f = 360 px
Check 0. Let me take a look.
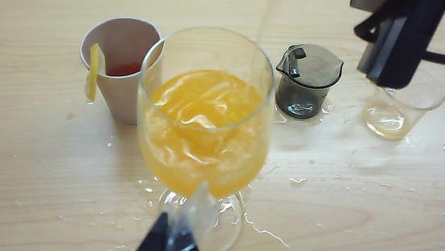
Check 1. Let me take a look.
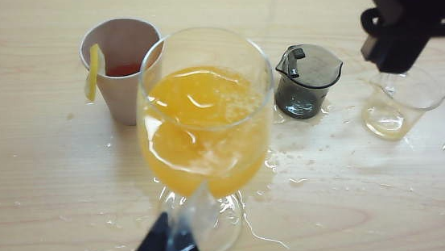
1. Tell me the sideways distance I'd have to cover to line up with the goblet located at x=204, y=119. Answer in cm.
right 0.7 cm
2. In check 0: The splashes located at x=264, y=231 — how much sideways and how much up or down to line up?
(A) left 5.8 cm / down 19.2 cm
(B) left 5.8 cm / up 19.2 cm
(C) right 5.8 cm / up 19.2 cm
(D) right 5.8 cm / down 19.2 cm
(D)
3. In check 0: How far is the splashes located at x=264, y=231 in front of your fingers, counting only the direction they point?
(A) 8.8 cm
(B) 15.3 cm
(B)
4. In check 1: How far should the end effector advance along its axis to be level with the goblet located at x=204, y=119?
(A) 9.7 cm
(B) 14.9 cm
(A)
